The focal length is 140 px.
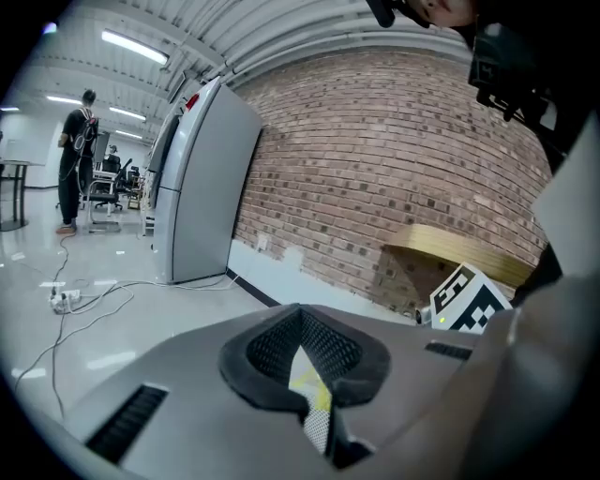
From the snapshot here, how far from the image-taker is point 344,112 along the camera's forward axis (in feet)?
2.544

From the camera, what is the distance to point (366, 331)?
0.230 ft

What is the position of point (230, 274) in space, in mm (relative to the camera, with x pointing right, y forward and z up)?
(-633, 1219, -335)

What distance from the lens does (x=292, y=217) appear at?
97.4 cm

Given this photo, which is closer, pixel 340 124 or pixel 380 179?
pixel 380 179

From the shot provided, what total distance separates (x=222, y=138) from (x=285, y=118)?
56.9 centimetres

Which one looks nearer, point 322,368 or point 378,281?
point 322,368

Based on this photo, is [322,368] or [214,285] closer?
[322,368]

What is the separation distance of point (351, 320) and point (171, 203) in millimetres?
1054

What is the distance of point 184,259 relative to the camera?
0.859 m

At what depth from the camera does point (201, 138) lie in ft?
2.281

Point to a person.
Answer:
(75, 160)

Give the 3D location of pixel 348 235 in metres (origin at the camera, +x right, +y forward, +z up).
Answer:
(0.289, 0.795, 0.014)

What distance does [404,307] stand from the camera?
63.3cm

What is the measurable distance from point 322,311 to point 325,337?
0.022 m

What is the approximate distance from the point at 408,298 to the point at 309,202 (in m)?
0.821

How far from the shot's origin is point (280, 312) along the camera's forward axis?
0.314 feet

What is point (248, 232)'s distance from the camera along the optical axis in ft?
3.866
